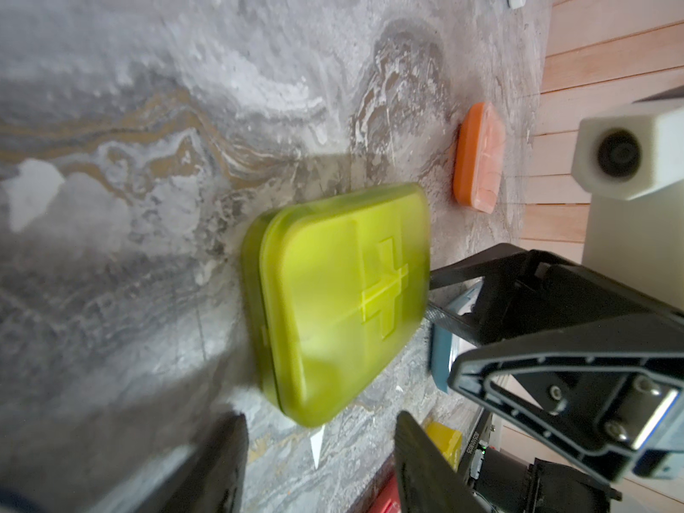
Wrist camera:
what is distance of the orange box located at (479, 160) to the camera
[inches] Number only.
8
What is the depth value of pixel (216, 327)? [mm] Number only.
83
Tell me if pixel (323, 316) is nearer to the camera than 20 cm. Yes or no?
Yes.
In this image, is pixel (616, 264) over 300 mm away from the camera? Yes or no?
No.
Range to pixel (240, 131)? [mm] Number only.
82
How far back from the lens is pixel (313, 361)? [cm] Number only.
9
